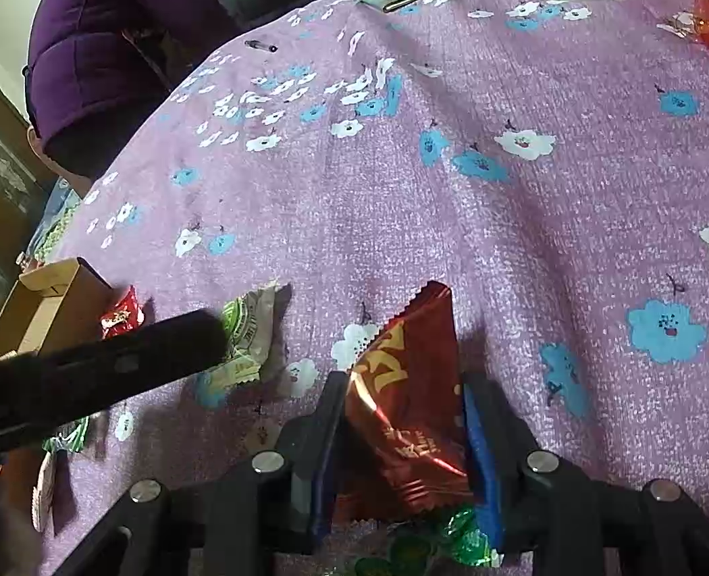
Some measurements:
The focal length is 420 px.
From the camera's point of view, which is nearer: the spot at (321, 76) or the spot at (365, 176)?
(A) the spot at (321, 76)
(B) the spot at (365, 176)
(B)
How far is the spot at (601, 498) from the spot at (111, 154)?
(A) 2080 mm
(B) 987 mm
(B)
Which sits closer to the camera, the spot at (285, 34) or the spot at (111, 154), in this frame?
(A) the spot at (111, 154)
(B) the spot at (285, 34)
(B)
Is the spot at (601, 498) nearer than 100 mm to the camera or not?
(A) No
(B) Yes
(B)
